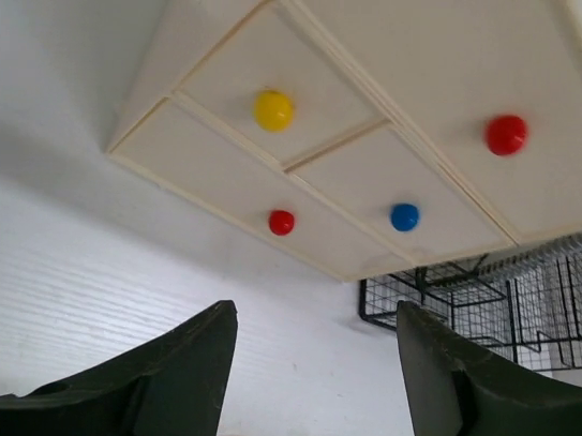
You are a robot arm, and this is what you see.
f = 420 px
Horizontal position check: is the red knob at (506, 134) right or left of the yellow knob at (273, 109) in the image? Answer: right
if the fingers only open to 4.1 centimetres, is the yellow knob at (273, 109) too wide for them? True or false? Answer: false
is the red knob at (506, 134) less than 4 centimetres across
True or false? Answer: true
